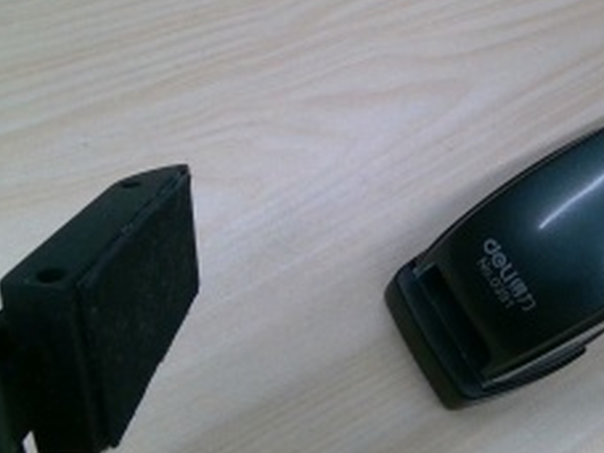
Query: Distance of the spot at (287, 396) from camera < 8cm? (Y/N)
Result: N
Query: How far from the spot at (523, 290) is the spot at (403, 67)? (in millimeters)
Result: 119
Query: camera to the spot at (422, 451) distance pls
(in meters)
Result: 0.170
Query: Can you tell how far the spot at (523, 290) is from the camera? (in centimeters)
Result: 14.8
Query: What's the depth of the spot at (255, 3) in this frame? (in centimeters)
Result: 24.4
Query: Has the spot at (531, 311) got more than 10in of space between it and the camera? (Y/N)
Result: N
